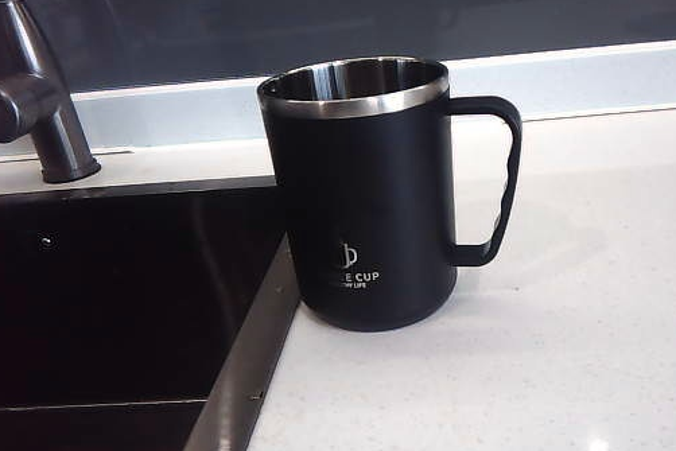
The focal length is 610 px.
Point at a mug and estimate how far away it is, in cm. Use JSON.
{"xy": [358, 127], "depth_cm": 24.0}
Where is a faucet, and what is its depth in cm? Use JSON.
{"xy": [23, 102], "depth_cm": 46.8}
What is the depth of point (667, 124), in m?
0.532
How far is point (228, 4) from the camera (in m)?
0.543
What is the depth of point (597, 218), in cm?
38.5
